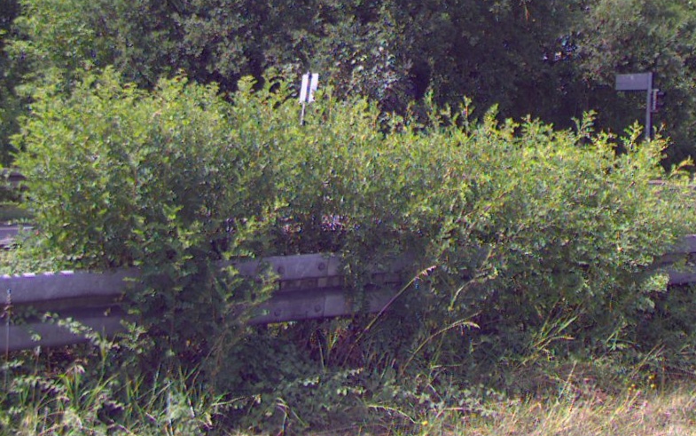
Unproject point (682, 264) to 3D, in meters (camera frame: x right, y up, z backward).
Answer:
(2.04, -0.26, -5.48)

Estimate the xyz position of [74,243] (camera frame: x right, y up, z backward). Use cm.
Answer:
(-111, -10, -351)

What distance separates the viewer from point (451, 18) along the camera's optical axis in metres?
24.1

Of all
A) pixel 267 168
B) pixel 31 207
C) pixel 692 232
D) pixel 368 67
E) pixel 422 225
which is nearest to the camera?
pixel 31 207

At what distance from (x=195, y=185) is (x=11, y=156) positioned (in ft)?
2.82

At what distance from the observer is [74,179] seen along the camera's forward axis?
11.5 ft

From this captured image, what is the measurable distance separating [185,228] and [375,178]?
111 cm

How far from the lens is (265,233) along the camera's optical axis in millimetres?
3943

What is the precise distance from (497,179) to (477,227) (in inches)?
10.6

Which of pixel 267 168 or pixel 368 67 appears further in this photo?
pixel 368 67

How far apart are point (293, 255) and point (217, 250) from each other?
54 cm

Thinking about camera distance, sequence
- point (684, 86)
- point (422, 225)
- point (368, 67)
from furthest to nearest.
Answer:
point (684, 86) → point (368, 67) → point (422, 225)

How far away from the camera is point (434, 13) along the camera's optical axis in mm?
20505

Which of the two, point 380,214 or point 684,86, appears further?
point 684,86

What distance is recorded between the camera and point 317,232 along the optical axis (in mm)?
4337

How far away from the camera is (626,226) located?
4.78m

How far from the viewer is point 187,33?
2429 cm

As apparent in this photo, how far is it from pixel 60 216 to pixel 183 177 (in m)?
0.53

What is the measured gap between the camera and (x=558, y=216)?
187 inches

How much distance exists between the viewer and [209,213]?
3.69 meters

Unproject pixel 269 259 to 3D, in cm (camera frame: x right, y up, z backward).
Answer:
(-37, -18, -401)

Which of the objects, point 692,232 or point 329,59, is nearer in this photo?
point 692,232

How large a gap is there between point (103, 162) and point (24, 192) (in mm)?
454
